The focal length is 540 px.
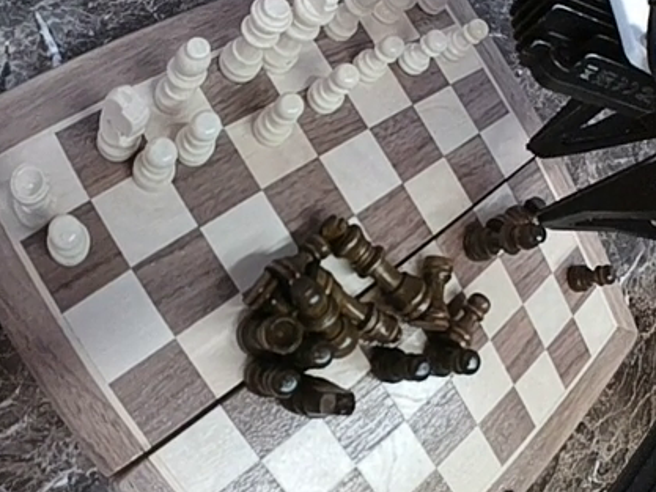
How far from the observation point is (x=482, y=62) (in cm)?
28.5

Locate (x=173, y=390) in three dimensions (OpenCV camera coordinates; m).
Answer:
(-0.057, 0.053, 0.188)

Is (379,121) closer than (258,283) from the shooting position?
No

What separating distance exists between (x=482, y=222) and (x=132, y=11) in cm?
20.0

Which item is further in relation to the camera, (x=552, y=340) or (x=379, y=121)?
(x=552, y=340)

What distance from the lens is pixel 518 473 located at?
0.827ft

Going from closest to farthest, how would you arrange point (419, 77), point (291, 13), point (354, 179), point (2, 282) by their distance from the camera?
1. point (2, 282)
2. point (291, 13)
3. point (354, 179)
4. point (419, 77)

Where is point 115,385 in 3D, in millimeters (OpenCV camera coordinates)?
(-76, 50, 179)

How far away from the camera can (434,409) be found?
9.28 inches

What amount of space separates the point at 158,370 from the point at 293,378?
0.166 ft

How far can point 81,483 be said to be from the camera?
18.9 cm

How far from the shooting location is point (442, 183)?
0.841ft

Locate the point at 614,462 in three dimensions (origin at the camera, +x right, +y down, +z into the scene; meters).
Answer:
(0.201, 0.154, 0.323)

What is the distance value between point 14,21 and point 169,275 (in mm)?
140

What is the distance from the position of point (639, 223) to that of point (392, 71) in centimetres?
13.9

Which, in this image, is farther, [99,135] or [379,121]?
[379,121]

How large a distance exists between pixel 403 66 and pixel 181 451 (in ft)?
0.659

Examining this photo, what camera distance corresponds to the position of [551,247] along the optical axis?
0.284 metres

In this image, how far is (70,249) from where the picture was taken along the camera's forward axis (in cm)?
17.0

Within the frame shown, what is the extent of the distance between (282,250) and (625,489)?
314 mm

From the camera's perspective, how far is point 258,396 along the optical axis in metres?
0.201

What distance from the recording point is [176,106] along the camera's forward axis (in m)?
0.199

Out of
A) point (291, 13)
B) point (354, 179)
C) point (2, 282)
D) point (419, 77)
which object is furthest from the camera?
point (419, 77)
